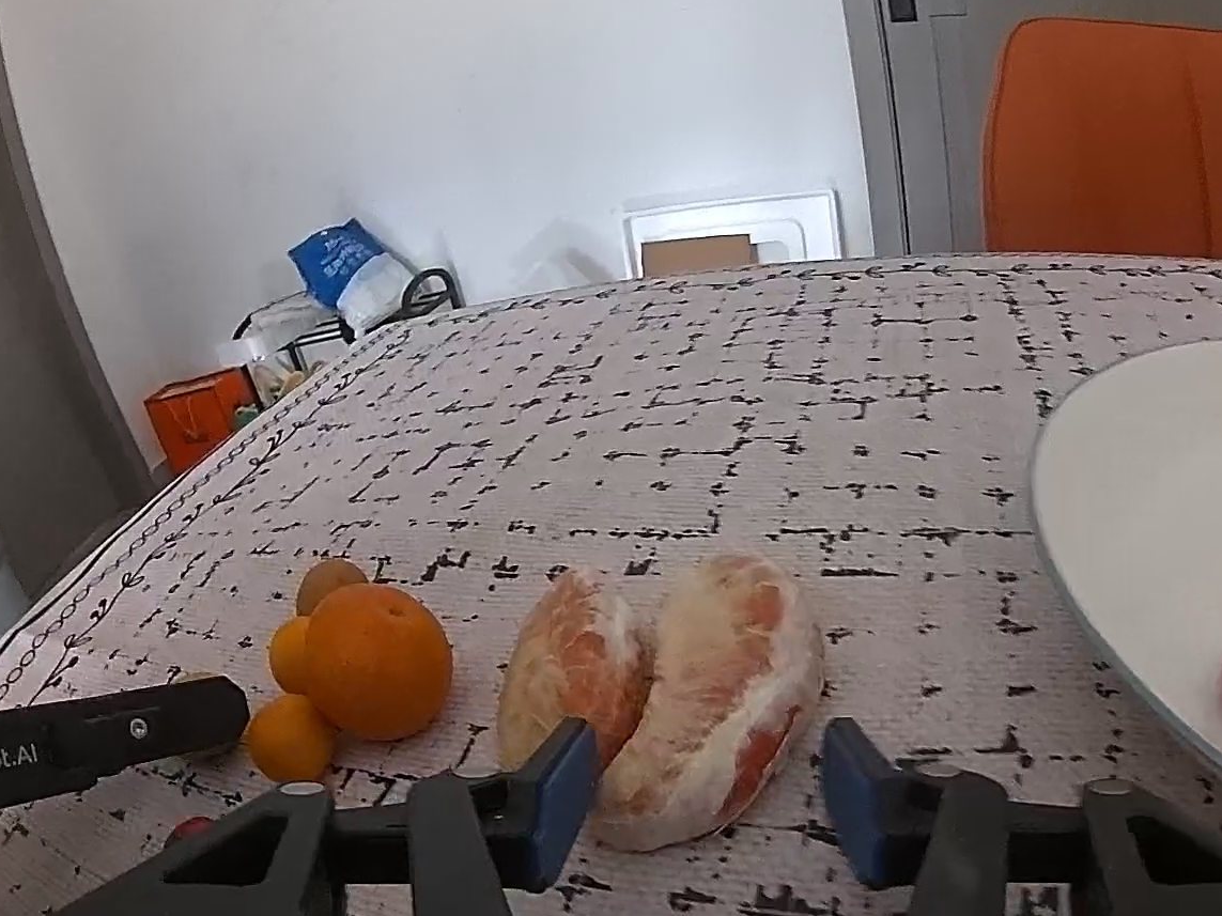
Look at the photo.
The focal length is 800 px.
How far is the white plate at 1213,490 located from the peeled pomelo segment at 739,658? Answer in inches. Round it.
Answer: 6in.
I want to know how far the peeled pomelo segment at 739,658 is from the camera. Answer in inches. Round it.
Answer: 7in.
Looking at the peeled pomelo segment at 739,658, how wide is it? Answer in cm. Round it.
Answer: 3cm.
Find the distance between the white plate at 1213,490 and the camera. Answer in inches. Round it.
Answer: 8in.
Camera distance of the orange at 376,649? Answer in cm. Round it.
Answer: 18cm.
